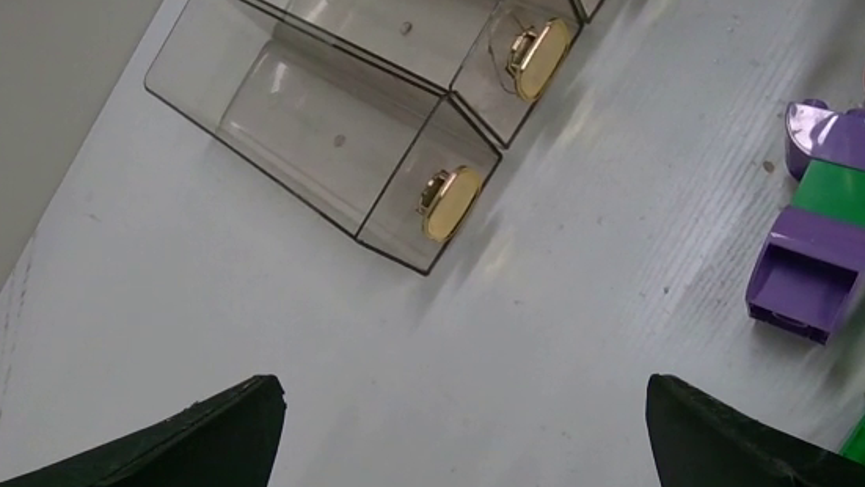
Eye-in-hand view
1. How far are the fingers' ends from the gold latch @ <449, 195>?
0.16 m
